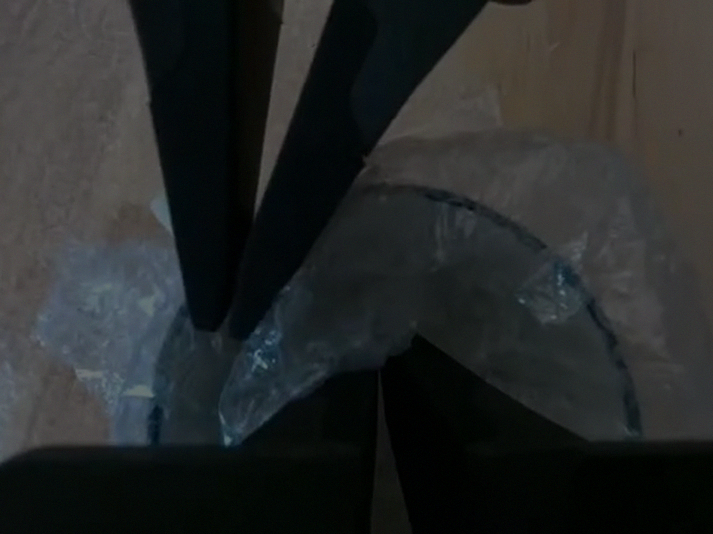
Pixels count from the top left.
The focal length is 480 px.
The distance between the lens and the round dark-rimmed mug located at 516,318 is 4.3 inches.
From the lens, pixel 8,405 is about 6.9 inches away.
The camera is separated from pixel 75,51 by 8.1 inches.
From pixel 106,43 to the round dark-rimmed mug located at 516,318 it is 8.2 inches.
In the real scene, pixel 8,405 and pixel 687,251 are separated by 11.1 inches, point to point.
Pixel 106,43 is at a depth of 8.2 inches.
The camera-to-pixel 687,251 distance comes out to 8.3 inches.
